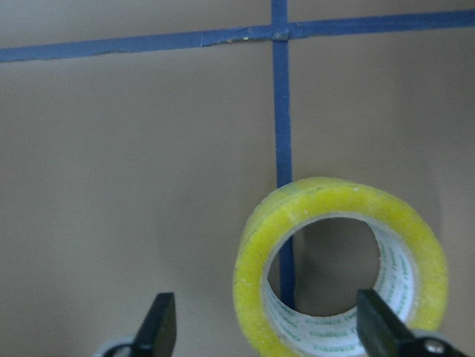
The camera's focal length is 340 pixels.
Looking at the image, how far left or right of the fingertips is the yellow tape roll?
Answer: Right 7.8 cm
How far forward, along the gripper's axis, is the yellow tape roll from the tips of the jaws?
Answer: About 2.0 cm
What is the up/down distance the TCP must travel in the tool frame to align with the yellow tape roll?
Answer: Up 0.3 cm
